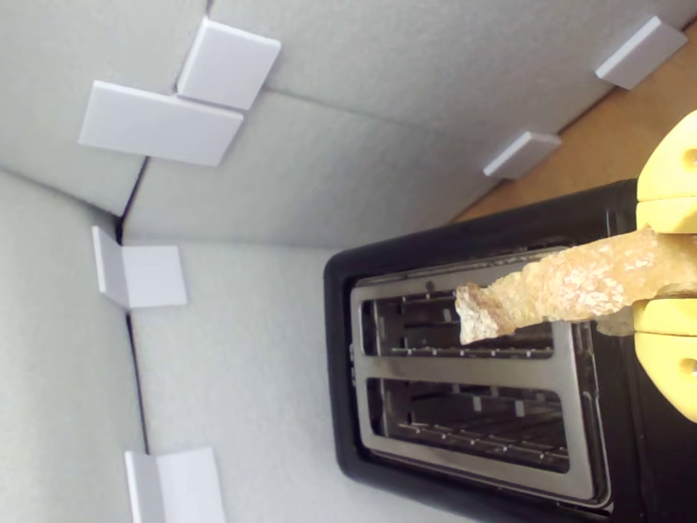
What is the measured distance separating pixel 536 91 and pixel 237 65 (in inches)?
12.76

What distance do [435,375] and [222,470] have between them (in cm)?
25.9

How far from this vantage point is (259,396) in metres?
0.626

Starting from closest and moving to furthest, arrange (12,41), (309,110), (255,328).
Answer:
1. (12,41)
2. (309,110)
3. (255,328)

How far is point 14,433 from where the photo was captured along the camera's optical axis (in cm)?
38.8

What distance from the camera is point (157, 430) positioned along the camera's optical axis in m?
0.552

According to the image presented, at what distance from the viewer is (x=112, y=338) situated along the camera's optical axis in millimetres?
545

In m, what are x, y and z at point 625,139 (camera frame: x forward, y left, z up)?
(0.614, -0.311, 0.137)

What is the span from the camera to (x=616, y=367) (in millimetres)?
331

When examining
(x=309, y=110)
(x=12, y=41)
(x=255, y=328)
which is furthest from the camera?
(x=255, y=328)

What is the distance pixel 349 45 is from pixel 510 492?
388 mm

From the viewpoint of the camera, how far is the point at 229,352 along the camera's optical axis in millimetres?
636

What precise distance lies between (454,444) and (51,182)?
462 millimetres

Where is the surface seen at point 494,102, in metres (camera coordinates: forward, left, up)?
(0.589, -0.157, 0.172)

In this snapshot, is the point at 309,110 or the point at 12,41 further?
the point at 309,110

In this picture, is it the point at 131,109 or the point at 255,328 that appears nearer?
the point at 131,109

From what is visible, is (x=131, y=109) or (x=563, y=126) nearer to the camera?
(x=131, y=109)

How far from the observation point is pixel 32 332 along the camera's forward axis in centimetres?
44.8

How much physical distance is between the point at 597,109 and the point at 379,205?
28.1 centimetres

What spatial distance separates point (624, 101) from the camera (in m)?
0.616

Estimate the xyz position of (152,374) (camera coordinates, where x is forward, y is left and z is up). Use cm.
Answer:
(58.0, 21.2, -12.2)

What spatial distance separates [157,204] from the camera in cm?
61.3

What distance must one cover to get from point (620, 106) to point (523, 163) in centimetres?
12.3
